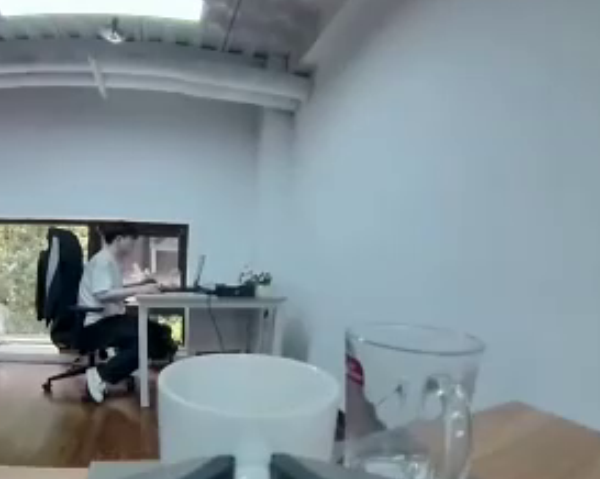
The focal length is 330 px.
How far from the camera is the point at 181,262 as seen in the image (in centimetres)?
325.4

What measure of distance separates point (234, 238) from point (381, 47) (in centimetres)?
220.3

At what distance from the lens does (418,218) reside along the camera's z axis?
1542mm

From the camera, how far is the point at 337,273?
2167 millimetres

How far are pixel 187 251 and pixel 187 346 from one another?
0.972 m

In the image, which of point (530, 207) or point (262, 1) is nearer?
point (530, 207)

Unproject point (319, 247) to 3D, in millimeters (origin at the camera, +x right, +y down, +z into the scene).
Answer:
(144, 54, 2417)

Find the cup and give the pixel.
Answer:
[247, 400]

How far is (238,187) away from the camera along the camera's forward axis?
3.374 meters

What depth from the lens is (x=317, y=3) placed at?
243.8 centimetres

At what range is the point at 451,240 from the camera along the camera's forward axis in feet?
4.437

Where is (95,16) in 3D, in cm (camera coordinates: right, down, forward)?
(-164.6, -198.9, 230.6)

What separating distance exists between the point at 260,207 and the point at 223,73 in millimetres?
1236

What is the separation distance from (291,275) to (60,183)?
2.431 meters

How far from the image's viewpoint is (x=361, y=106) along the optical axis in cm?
203.7

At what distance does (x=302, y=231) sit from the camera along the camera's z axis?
271.6 cm

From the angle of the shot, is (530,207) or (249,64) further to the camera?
(249,64)

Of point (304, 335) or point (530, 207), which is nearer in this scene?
point (530, 207)

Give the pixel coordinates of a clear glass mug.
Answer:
(414, 400)
